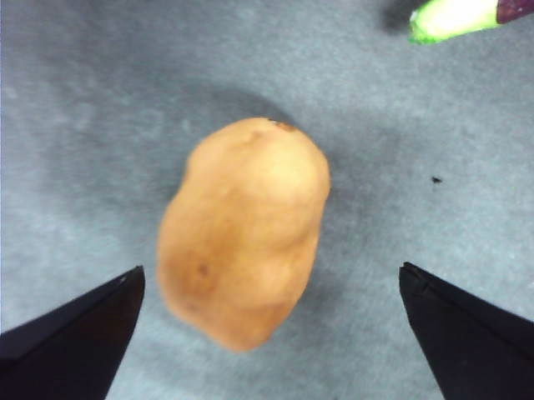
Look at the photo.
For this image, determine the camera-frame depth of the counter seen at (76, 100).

20.1 centimeters

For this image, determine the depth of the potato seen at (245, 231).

13.2 centimeters

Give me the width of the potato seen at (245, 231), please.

6.2 centimeters

